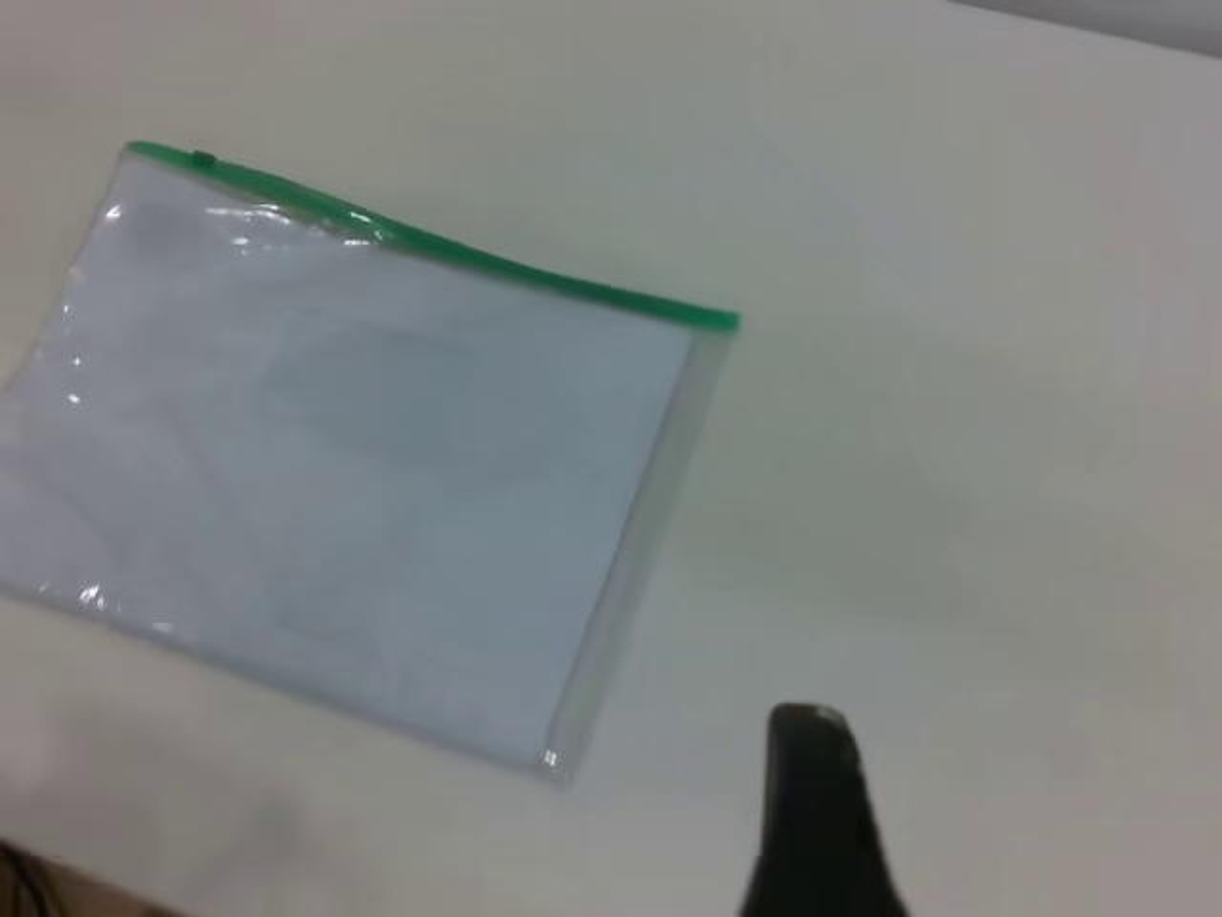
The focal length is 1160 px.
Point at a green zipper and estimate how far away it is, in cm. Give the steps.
Position in the image: (256, 182)
Endpoints: (127, 147), (730, 330)
Size in the image = √((730 - 127)² + (330 - 147)²) = 630 px
True size ≈ 33.6 cm
Distance from the camera = focal length · true size / size in the image = 1160 · 33.6 / 630 = 61.9 cm
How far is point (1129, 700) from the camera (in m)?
0.472
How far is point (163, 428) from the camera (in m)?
0.544
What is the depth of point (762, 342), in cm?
55.6
